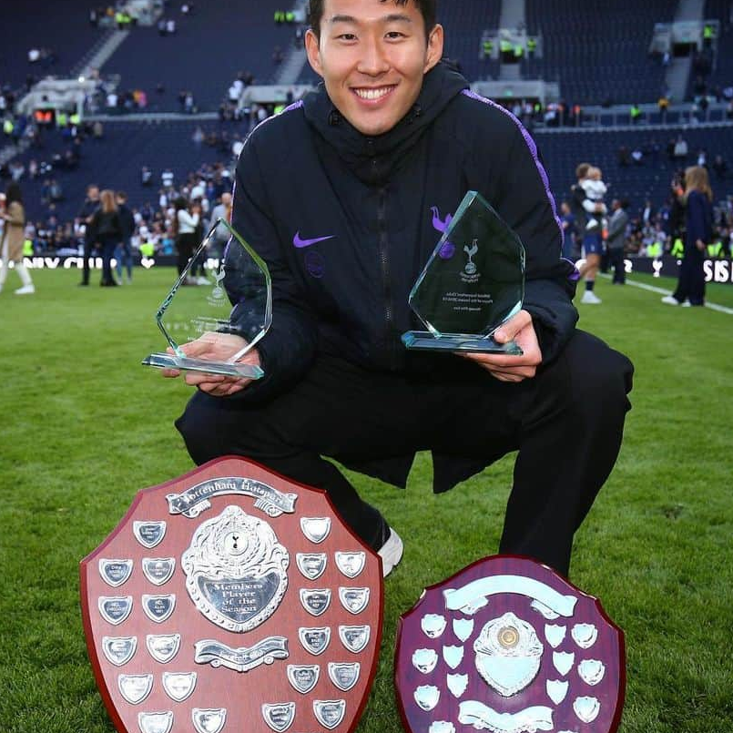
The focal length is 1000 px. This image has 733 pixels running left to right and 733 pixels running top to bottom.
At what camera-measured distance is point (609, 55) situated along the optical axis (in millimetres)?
31644

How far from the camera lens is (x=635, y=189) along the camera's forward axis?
85.3 feet

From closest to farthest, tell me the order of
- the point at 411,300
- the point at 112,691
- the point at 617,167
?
the point at 112,691
the point at 411,300
the point at 617,167

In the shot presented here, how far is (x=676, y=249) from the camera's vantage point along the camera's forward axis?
18.0 meters

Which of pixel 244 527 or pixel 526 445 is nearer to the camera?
pixel 244 527

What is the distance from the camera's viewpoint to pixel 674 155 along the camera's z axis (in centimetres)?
2690

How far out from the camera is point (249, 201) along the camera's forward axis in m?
2.11

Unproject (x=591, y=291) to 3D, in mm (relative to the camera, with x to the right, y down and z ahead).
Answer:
(2459, -816, 10928)

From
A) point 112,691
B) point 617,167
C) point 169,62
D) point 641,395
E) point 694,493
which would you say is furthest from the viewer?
point 169,62

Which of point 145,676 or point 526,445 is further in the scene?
point 526,445

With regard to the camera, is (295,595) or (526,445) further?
(526,445)

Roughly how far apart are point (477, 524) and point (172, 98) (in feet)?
105

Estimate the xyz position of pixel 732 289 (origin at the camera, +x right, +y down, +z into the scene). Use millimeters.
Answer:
(5077, -1073, 13825)

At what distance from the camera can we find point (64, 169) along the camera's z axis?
98.8ft

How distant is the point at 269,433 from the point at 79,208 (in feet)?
90.7

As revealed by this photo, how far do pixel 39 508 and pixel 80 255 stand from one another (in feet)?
75.7

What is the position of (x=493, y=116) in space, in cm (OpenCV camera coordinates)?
(26, -50, 201)

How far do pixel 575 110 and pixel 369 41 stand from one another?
29.1 meters

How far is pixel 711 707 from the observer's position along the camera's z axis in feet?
5.85

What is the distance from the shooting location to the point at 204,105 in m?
32.5

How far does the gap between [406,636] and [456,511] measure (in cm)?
155

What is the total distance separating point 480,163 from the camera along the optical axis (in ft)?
6.49

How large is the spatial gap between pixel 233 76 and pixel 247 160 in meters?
32.6
